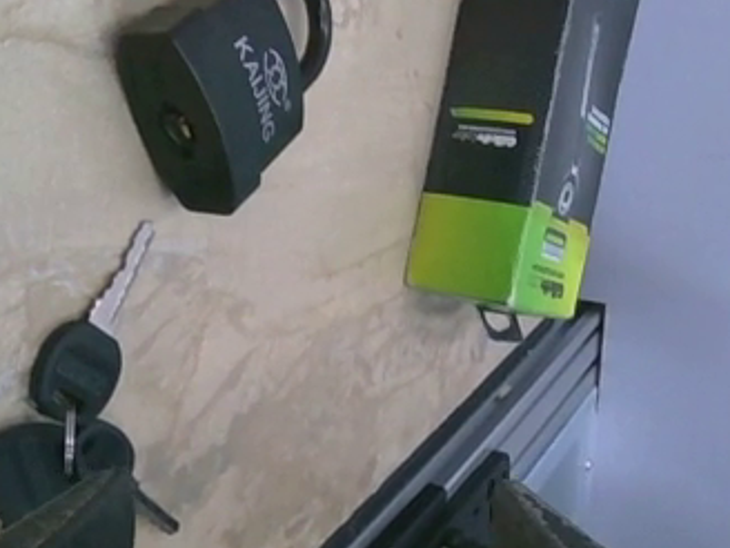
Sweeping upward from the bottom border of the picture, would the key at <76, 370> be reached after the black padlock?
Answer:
no
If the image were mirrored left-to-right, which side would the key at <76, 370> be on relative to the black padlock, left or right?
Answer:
right
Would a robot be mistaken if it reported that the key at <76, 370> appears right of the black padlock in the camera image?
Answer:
yes
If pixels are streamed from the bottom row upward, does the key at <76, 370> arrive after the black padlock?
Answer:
no
